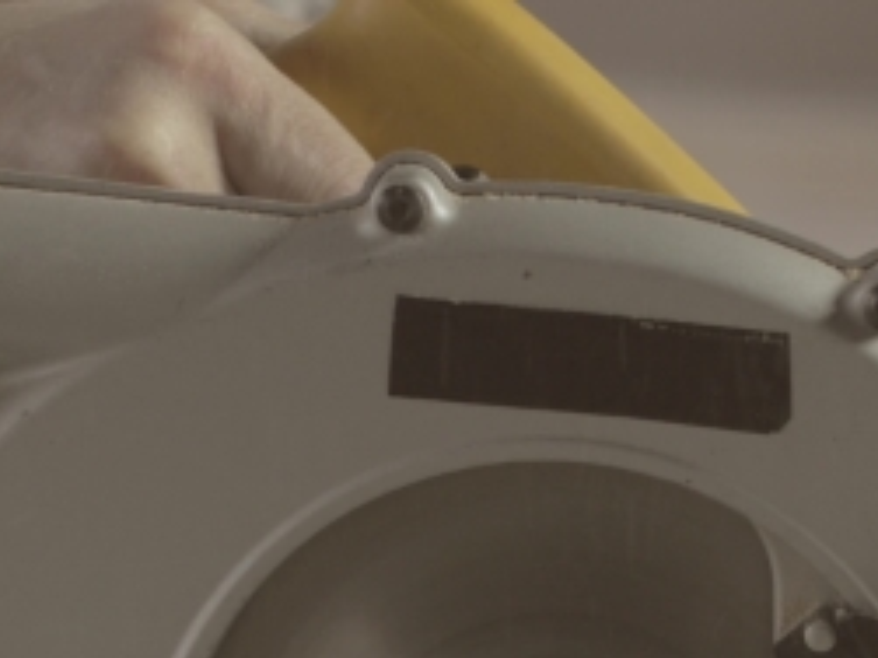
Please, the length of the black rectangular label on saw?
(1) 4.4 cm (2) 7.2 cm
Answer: 2
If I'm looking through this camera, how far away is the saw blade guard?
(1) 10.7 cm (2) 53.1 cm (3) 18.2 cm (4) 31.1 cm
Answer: 2
